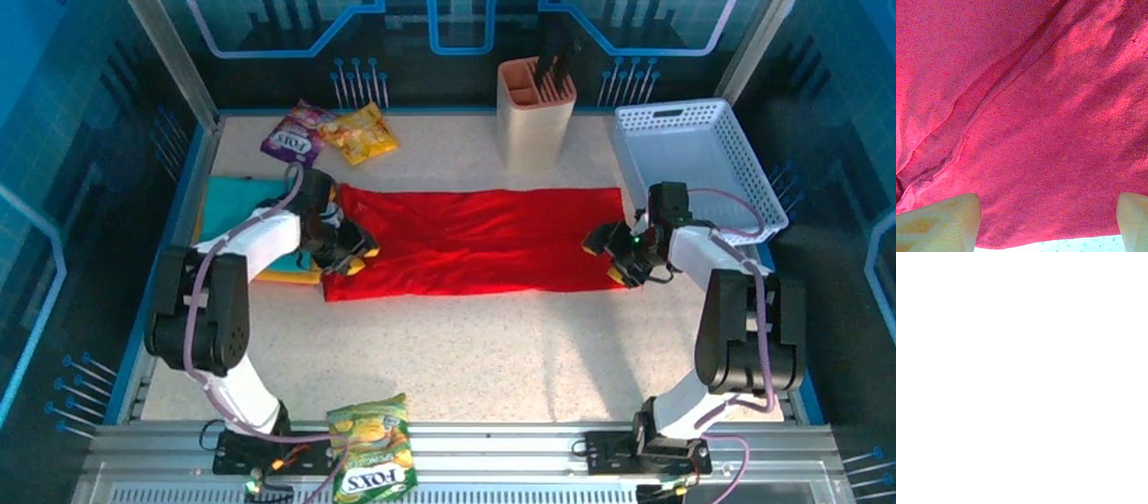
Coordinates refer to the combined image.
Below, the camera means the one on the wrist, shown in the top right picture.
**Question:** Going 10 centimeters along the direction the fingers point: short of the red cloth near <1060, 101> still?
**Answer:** nope

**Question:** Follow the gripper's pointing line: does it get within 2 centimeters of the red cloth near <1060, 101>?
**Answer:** nope

